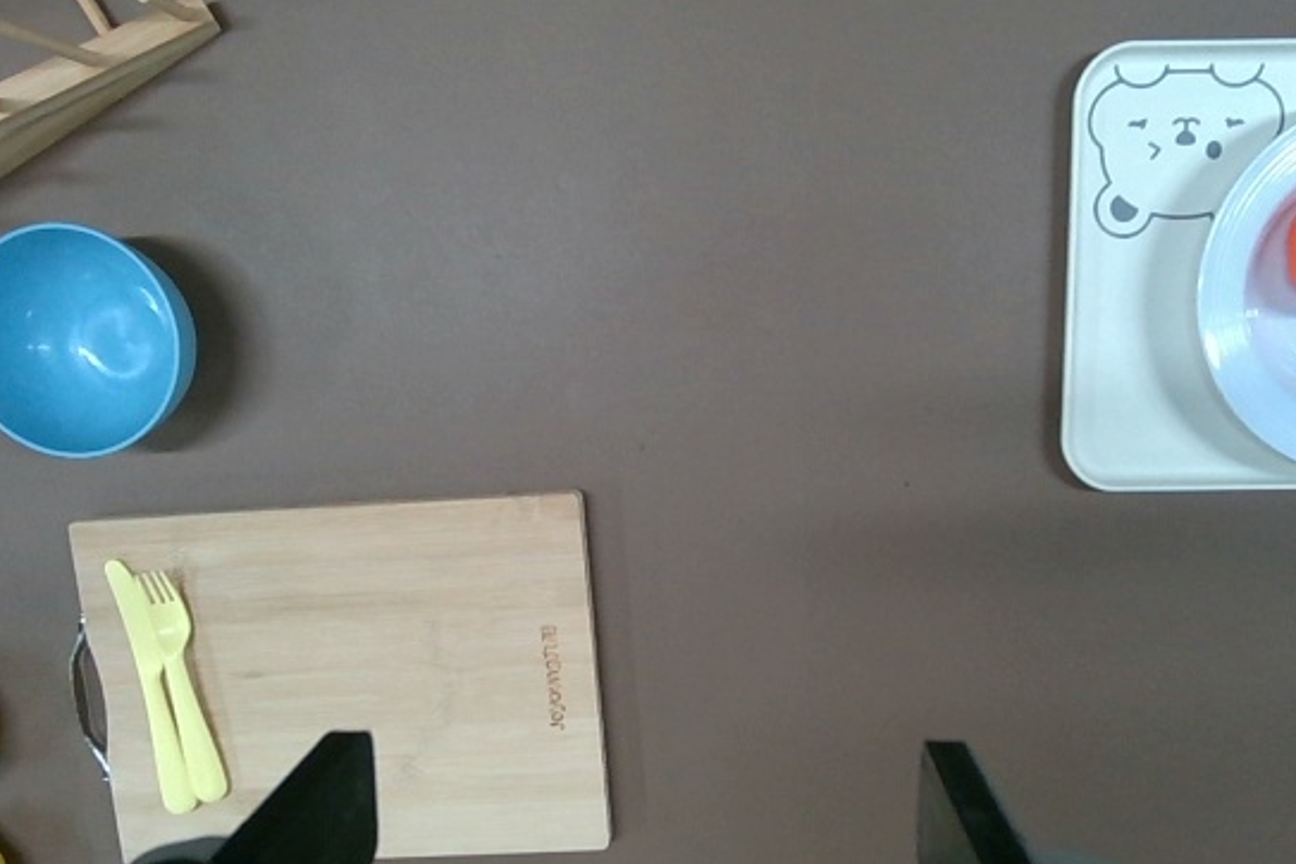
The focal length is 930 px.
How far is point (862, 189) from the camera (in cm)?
55.8
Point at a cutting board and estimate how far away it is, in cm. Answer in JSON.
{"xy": [426, 624], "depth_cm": 58.7}
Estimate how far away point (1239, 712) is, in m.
0.593
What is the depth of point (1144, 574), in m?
0.584
